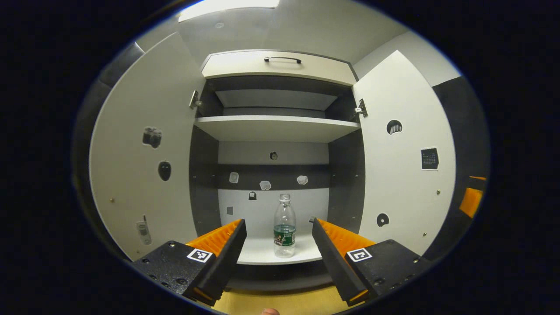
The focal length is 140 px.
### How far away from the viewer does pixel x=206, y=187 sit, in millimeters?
414

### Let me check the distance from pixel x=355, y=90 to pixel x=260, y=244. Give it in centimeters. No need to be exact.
66

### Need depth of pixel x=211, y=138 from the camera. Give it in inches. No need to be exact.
18

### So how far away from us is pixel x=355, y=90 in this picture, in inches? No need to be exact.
13

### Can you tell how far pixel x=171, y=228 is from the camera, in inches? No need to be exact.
7

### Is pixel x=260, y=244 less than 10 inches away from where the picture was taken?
No

